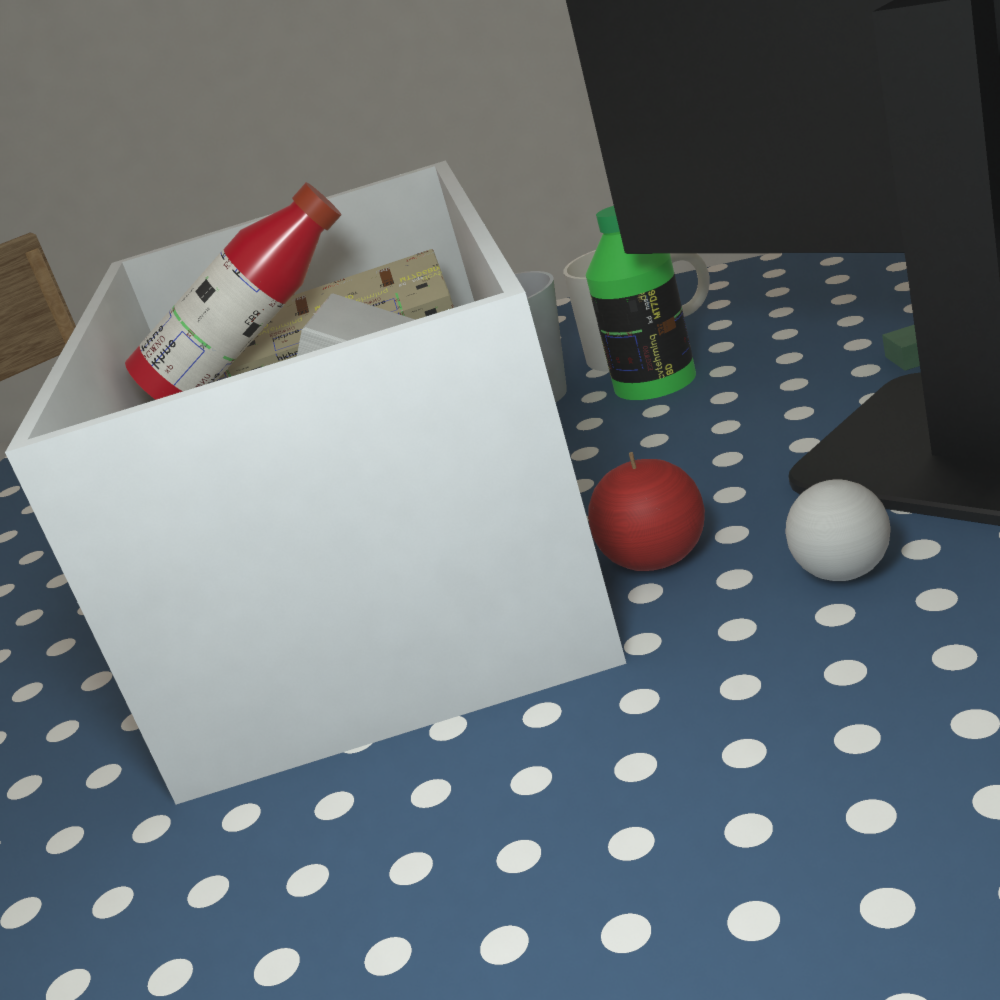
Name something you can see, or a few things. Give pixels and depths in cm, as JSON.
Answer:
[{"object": "ball", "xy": [838, 530], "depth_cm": 69.3}]

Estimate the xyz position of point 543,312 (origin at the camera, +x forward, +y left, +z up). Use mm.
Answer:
(1034, -35, 151)

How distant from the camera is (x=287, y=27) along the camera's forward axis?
3545 millimetres

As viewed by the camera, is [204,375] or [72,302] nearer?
[204,375]

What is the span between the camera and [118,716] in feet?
2.656

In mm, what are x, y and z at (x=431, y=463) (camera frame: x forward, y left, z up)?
(647, 34, 18)

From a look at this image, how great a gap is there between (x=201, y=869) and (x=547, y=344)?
53.9 cm

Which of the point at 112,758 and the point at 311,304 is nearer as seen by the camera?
the point at 112,758

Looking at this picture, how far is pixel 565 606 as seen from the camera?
27.22 inches

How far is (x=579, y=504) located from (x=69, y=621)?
466 mm

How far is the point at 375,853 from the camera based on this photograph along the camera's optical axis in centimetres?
62.6

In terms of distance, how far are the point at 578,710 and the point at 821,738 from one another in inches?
5.22

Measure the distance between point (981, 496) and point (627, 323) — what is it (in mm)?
339

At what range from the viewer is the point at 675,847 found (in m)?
0.575

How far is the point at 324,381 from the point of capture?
62.2cm

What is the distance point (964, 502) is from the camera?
74.6cm

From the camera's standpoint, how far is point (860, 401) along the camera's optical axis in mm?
922

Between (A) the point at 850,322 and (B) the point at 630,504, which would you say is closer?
(B) the point at 630,504
